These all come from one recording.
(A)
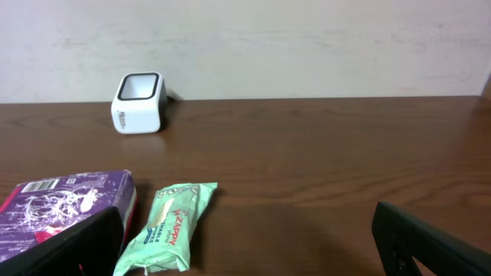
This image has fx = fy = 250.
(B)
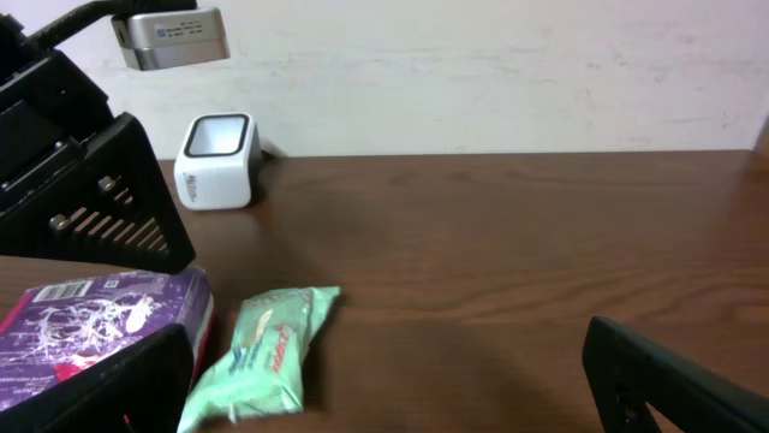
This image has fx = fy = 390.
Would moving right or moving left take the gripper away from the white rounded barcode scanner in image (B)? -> right
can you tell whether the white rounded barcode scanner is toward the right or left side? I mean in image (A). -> left
